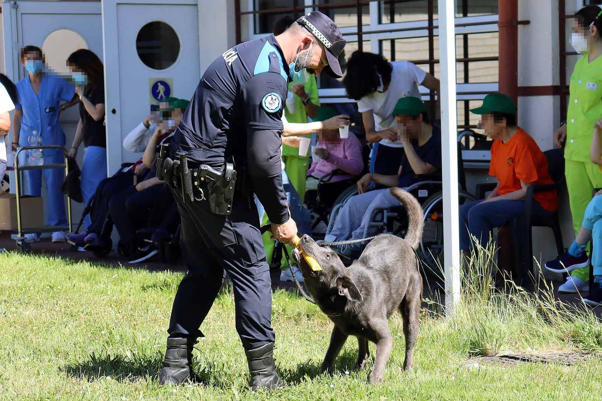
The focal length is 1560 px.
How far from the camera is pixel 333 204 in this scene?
15148 millimetres

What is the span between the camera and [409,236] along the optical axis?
30.8ft

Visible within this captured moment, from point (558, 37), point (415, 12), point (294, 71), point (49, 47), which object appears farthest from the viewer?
point (49, 47)

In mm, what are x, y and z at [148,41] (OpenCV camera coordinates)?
(-1791, -1873, 18328)

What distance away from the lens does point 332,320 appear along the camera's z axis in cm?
798

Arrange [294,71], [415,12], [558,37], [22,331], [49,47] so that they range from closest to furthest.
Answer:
1. [294,71]
2. [22,331]
3. [558,37]
4. [415,12]
5. [49,47]

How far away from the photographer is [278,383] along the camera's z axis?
7.88 metres

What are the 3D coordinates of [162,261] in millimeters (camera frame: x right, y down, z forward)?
(-1445, 637, 16281)

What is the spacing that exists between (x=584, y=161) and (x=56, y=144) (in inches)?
389

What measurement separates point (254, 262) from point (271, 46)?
3.52ft

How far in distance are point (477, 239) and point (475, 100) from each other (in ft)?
11.3

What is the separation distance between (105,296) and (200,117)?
5526 mm

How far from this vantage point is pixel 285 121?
34.3 feet

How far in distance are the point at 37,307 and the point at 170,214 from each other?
12.6 feet

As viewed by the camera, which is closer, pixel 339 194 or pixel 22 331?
pixel 22 331

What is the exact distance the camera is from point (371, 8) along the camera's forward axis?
1703 cm

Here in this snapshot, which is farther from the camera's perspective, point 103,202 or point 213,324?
point 103,202

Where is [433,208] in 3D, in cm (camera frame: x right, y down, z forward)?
(110, 7, 1292)

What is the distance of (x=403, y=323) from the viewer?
9008mm

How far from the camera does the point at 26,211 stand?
18422mm

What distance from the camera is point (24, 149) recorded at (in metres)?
18.9

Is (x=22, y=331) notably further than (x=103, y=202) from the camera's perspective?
No

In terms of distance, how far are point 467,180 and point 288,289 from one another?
118 inches
